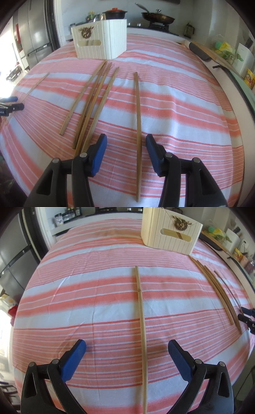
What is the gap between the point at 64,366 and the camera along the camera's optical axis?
0.06 meters

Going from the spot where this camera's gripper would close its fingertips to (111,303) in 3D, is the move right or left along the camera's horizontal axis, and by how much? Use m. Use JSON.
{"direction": "left", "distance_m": 0.021}

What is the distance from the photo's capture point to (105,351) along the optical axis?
107mm

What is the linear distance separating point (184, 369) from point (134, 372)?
0.06m

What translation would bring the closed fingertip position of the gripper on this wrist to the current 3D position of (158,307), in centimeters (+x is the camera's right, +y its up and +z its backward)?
(4.6, 4.1, -0.6)

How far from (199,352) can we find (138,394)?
0.10 metres

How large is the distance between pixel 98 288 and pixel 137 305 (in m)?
0.07

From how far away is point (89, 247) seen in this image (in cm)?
21.6

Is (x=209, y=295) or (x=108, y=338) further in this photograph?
(x=209, y=295)

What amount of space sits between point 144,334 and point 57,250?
371 millimetres

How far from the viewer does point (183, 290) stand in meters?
0.15

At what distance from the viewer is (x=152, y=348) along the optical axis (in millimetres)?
110

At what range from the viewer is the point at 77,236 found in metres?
0.28

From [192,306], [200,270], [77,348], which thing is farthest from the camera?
[200,270]

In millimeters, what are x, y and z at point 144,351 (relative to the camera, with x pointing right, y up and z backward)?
(21, -46, -109)

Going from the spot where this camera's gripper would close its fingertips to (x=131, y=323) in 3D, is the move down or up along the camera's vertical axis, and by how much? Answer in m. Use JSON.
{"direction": "up", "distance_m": 0.021}

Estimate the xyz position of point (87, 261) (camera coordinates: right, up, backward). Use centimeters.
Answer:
(-8.6, 11.2, -18.4)

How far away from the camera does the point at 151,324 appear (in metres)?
0.12

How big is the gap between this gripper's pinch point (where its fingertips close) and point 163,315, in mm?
60

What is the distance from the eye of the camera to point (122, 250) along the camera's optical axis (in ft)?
0.67

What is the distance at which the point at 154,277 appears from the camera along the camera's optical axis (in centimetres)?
16.4

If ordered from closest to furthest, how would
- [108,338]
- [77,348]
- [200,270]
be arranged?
1. [77,348]
2. [108,338]
3. [200,270]

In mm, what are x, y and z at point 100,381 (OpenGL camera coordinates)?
(-30, -79, -90)

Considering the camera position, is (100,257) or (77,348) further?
(100,257)

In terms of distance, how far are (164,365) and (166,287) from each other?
0.12 m

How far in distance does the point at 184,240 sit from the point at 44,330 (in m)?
0.37

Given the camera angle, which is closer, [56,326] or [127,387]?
[127,387]
